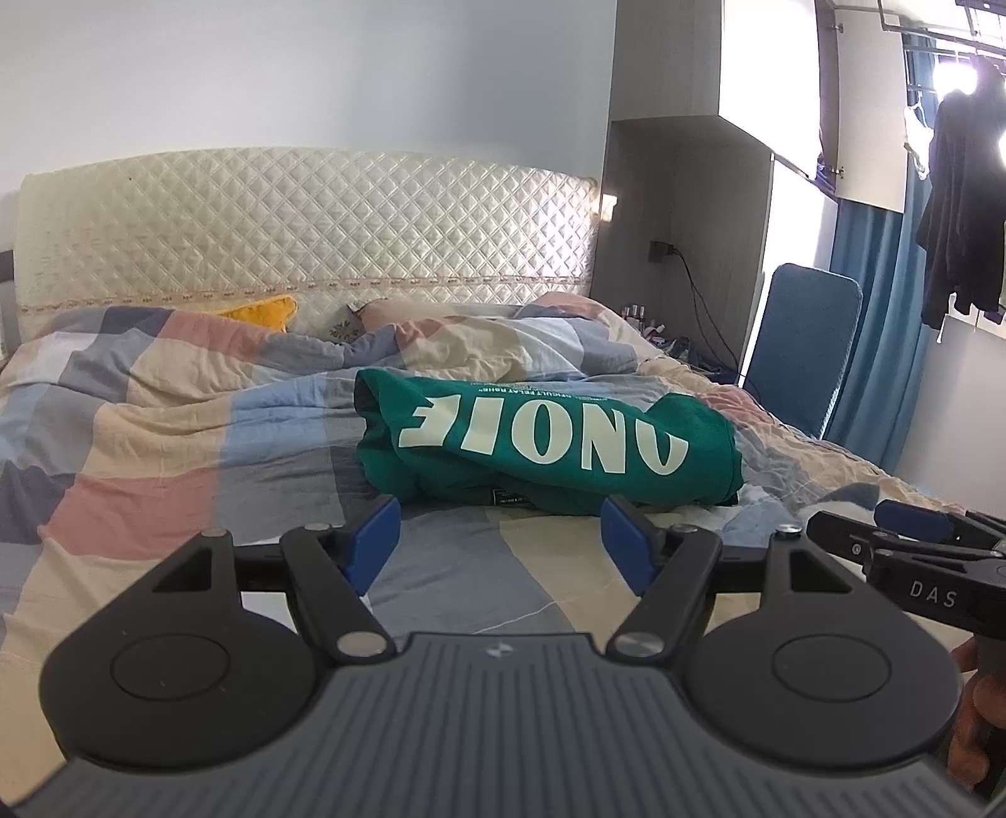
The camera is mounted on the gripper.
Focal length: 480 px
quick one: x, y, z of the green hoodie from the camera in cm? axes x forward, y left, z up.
(54.0, 3.2, -5.1)
